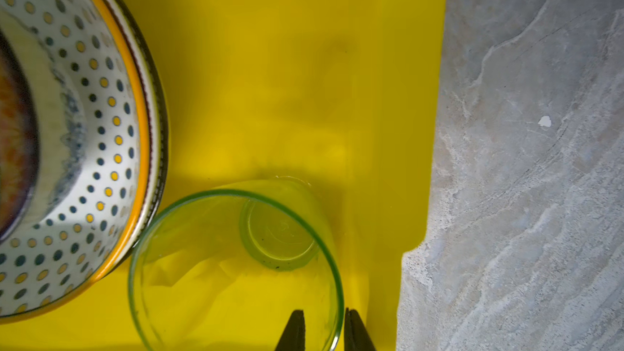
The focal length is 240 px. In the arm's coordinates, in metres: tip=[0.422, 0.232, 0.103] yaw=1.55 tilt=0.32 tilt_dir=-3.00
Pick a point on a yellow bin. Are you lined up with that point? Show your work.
Yellow bin: at (297, 59)
Going straight down, the gripper lands at: (320, 323)
Error right in the image ~ -0.019 m
Error up in the image ~ 0.117 m
Image right, in the arm's axes = (cos(yaw), sin(yaw)) = (cos(1.55), sin(1.55)) = (0.021, 1.000)
Image up, in the arm's axes = (-sin(yaw), cos(yaw)) = (-1.000, 0.021)
Move = error right * image right + error up * image up = -0.019 * (0.021, 1.000) + 0.117 * (-1.000, 0.021) = (-0.117, -0.017) m
Target = tip + move = (0.422, 0.232) + (-0.117, -0.017) = (0.305, 0.215) m
Distance to move = sqrt((-0.117)**2 + (-0.017)**2) = 0.118 m
Lined up (within 0.02 m)? 0.118 >= 0.02, so no
